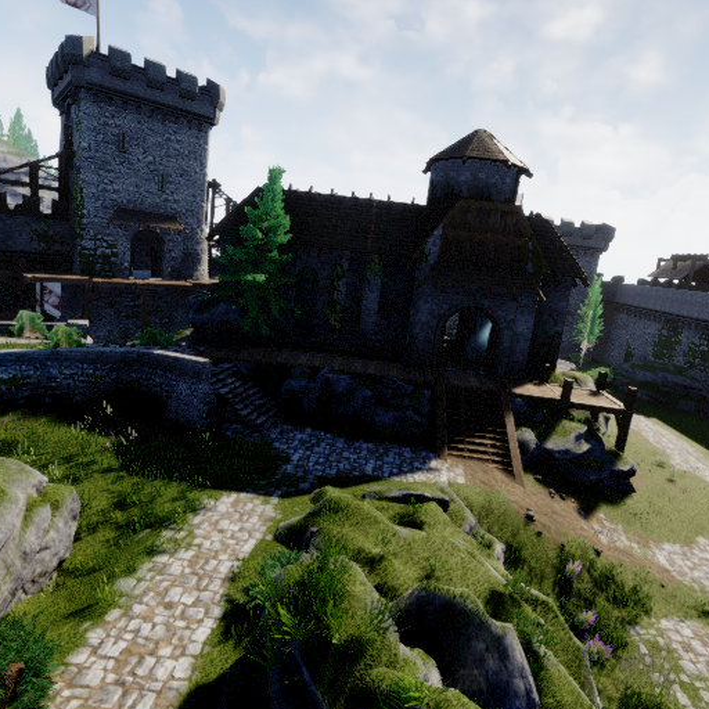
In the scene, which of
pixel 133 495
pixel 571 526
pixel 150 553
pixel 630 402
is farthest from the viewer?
pixel 630 402

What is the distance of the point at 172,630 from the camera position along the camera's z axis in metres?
8.66

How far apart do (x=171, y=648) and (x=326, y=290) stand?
2061 cm

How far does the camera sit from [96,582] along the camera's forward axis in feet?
32.3

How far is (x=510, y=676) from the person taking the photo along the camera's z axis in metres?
8.32

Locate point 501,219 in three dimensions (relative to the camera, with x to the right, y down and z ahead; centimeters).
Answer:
(754, -695, 2215)

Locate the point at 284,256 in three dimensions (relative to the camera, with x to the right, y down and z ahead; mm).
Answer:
(-3782, -5375, 23879)

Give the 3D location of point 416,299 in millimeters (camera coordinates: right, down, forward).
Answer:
(3283, -2968, 23304)

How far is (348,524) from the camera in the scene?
38.5 ft

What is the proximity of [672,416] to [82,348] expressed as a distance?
1630 inches

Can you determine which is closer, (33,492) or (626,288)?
(33,492)

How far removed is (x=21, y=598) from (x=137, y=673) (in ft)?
10.6

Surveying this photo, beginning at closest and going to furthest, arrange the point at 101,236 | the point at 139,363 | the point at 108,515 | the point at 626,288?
the point at 108,515 < the point at 139,363 < the point at 101,236 < the point at 626,288

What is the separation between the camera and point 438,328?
2332 centimetres

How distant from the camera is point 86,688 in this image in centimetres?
736

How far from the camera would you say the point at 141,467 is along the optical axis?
15004mm

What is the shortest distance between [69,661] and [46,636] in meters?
0.80

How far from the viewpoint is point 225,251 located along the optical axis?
26.7m

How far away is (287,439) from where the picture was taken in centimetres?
1830

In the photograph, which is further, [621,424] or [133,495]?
[621,424]

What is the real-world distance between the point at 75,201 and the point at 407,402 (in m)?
31.7

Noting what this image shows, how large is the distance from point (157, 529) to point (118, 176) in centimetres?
3293

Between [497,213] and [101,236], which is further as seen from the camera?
[101,236]
